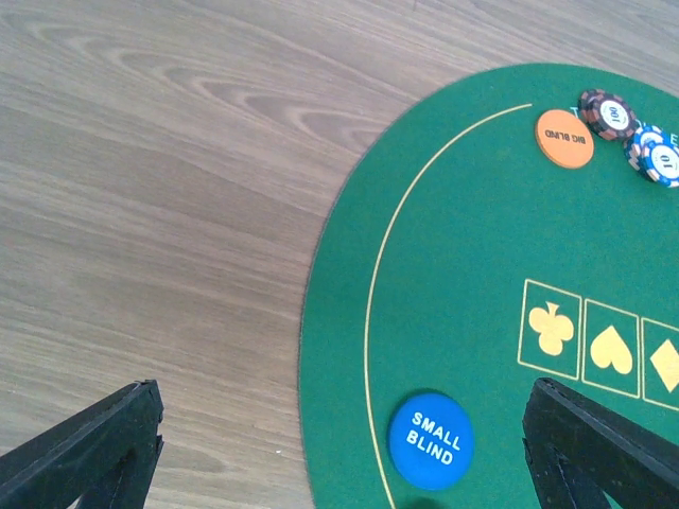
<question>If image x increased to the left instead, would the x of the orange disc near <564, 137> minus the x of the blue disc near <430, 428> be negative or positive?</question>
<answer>Negative</answer>
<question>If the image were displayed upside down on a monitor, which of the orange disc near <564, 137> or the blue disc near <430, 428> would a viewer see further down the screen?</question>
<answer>The orange disc</answer>
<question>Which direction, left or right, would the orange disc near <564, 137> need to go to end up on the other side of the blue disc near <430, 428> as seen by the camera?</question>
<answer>Left</answer>
